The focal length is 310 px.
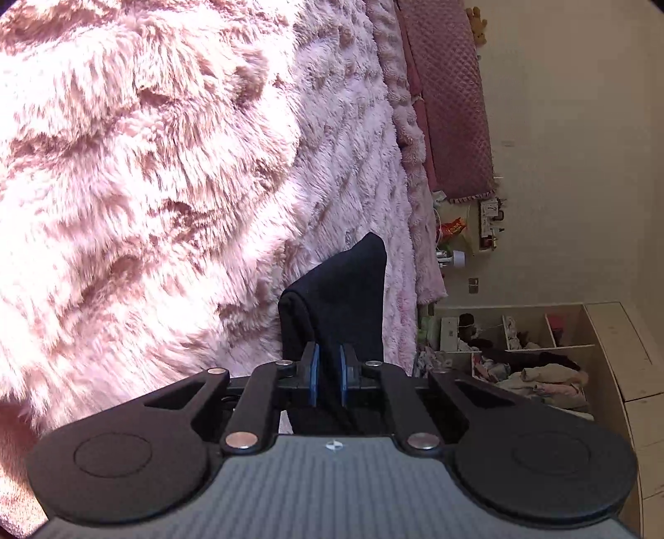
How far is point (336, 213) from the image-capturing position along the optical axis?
0.323m

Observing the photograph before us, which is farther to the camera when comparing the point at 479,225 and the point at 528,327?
the point at 528,327

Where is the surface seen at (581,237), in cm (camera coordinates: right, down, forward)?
(208.3, -32.7, 199.7)

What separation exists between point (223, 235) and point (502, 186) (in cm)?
243.7

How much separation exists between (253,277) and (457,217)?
6.916 ft

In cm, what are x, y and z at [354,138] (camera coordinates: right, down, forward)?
(2.6, -18.3, 38.5)

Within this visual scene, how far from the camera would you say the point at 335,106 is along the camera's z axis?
335 mm

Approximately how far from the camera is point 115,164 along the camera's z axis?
0.101 m

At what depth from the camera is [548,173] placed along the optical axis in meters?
1.877

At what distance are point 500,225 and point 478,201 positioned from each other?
32.4cm

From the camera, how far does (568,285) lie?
2245 mm

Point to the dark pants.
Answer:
(345, 290)

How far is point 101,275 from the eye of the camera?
0.100 m

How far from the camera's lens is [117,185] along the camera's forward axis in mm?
103

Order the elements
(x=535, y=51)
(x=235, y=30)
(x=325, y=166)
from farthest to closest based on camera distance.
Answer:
(x=535, y=51) → (x=325, y=166) → (x=235, y=30)

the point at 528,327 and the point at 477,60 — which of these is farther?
the point at 528,327

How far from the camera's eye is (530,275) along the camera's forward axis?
92.39 inches

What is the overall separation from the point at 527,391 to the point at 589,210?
1.544 metres
